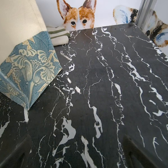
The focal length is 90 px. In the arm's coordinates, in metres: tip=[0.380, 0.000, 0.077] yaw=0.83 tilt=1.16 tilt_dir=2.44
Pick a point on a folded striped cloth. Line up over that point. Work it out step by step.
Folded striped cloth: at (58, 36)
Spot straight below the gripper: (81, 149)
Error right in the image ~ -0.074 m
Error up in the image ~ 0.315 m
Image right, in the arm's axes = (cos(yaw), sin(yaw)) = (cos(0.83), sin(0.83)) = (0.675, 0.738)
Image up, in the arm's axes = (-sin(yaw), cos(yaw)) = (-0.738, 0.675)
Move = error right * image right + error up * image up = -0.074 * (0.675, 0.738) + 0.315 * (-0.738, 0.675) = (-0.282, 0.158) m
New position = tip + move = (0.380, 0.000) + (-0.282, 0.158) = (0.098, 0.158) m
Distance to move = sqrt((-0.282)**2 + 0.158**2) = 0.323 m
Already lined up (within 0.02 m)? 0.323 >= 0.02, so no
